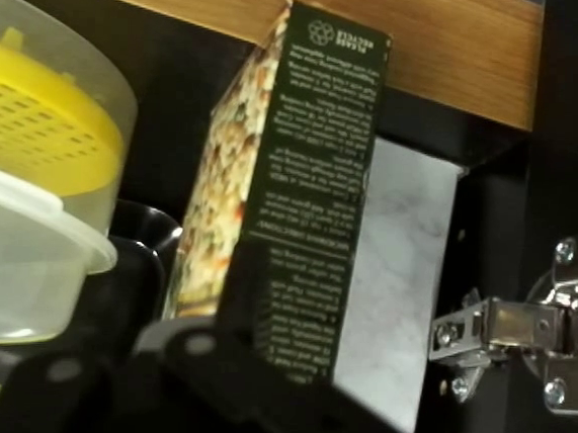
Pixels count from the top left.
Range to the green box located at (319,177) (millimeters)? 207 millimeters.
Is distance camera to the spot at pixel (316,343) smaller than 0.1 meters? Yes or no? No.
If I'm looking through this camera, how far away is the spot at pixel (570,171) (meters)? 0.234 meters.
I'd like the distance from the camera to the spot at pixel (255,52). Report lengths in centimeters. 24.8 centimeters.
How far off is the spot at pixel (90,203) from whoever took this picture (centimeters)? 29.6 centimeters.
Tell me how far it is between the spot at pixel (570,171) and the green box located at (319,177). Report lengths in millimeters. 87 millimeters.
